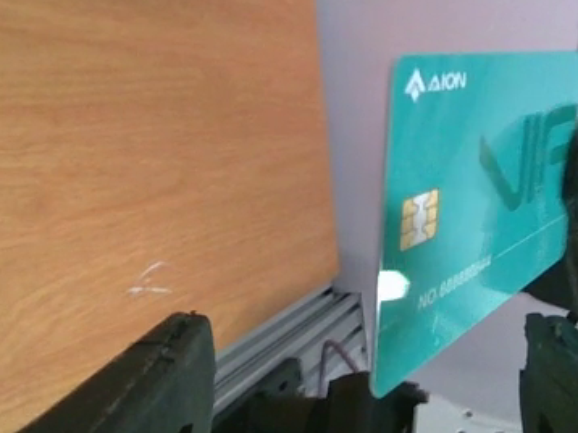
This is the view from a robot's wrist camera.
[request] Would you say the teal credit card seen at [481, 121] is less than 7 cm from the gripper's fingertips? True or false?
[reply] True.
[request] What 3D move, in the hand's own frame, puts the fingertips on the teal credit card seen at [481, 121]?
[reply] Right by 2.0 cm, up by 2.3 cm and forward by 3.2 cm.
